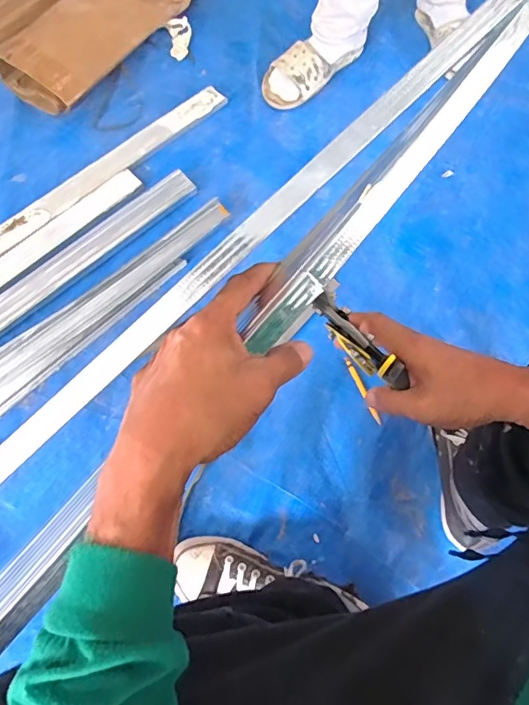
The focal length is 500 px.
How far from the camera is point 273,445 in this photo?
756 millimetres

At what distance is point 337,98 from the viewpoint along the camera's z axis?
97.1 centimetres

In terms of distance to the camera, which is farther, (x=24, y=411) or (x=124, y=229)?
(x=124, y=229)

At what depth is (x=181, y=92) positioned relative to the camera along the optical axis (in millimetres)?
1009

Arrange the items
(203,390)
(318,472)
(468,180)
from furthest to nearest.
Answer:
(468,180) > (318,472) > (203,390)

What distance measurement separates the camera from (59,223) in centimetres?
89.0

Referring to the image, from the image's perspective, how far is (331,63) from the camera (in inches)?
38.97

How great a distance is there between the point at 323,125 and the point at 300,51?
0.16 m

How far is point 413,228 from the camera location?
0.88 m

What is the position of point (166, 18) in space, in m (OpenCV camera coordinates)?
(-0.207, -0.705, 1.006)

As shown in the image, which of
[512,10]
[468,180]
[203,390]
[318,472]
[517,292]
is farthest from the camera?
[468,180]

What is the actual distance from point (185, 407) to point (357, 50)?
1016mm

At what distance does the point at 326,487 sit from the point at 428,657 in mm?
412

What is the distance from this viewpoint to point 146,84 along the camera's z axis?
999mm

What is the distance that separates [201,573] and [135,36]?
1.00 m

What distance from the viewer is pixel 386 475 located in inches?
29.24

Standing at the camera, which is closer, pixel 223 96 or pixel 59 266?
pixel 59 266

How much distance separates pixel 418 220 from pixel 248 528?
59.0 centimetres

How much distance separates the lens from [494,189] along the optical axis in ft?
2.98

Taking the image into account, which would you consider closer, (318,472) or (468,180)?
(318,472)

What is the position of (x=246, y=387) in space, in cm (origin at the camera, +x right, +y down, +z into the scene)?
(-1.1, 2.1, 31.1)

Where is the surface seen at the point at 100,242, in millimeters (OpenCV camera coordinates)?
(-290, -197, 884)

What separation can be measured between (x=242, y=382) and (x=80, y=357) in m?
0.57
